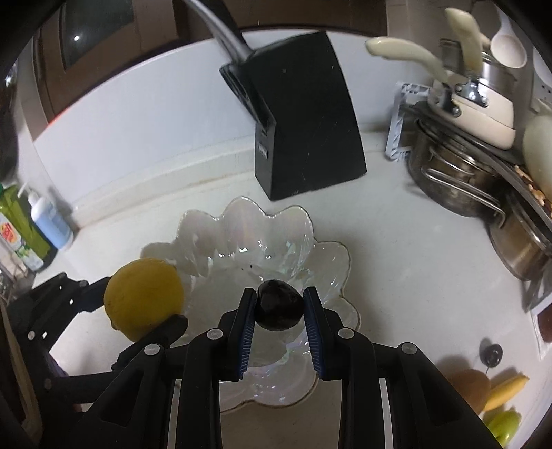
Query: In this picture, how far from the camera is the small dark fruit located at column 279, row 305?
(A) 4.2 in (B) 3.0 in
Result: A
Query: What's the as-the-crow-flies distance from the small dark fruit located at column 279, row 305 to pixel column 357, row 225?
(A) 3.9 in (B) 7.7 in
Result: B
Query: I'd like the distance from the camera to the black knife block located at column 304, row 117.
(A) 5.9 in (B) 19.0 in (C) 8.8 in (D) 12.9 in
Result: C
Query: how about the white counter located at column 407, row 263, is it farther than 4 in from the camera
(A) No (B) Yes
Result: B
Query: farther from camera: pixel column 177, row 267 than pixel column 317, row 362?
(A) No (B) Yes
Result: B
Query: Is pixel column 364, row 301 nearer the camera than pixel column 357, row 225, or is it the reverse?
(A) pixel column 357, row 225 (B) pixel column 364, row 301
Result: B
